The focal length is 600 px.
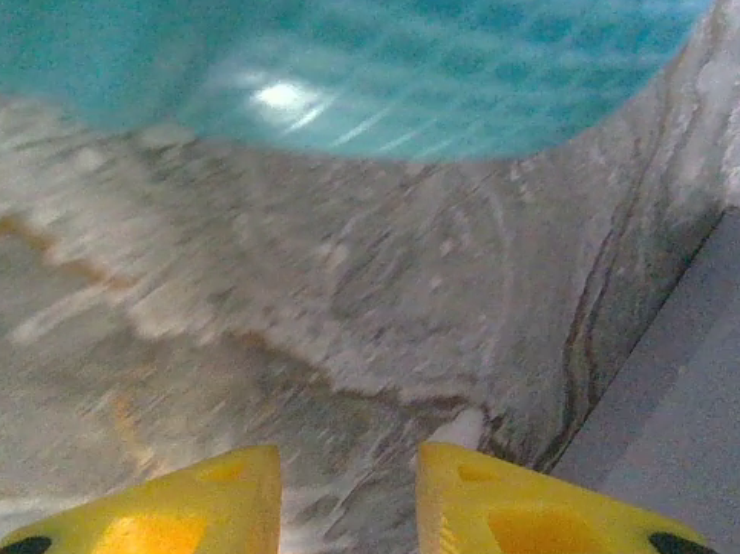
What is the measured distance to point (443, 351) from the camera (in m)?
0.118

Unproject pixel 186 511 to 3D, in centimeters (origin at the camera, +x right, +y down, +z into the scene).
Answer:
(-2.2, 2.8, 7.1)

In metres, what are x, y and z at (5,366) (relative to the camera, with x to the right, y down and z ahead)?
(-0.046, 0.011, 0.073)

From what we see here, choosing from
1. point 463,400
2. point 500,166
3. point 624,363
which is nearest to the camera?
point 500,166

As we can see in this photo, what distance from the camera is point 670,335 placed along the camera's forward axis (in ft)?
0.484

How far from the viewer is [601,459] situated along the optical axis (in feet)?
0.496

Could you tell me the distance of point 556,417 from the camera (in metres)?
0.156

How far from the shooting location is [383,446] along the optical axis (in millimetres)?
124

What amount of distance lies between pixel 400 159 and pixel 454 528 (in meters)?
0.050

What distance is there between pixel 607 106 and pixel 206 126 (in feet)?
0.234

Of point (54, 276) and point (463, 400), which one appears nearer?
point (54, 276)

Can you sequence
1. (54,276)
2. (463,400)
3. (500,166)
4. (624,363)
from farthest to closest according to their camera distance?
(624,363) → (463,400) → (500,166) → (54,276)

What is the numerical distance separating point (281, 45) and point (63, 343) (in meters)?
0.046

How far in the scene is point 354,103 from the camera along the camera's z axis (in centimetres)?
7.7

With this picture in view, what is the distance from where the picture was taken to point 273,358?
9.6 centimetres

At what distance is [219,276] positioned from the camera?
0.271 ft

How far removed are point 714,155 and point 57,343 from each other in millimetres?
133

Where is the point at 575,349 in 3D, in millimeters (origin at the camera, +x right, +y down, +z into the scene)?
(48, 17, 144)

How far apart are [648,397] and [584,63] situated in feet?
0.283

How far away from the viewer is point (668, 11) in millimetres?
101

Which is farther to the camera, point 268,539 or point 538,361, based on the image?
point 538,361

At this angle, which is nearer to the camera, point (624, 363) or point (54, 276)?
point (54, 276)

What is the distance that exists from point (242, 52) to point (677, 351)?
12.2cm
